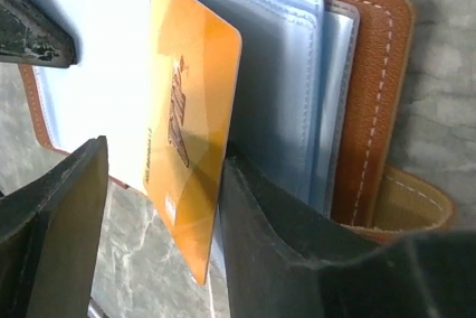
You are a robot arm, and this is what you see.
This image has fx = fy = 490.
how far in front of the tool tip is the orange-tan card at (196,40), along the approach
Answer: 0.010 metres.
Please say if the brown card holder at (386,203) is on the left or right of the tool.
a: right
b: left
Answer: a
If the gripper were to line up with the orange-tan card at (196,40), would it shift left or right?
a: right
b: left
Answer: a
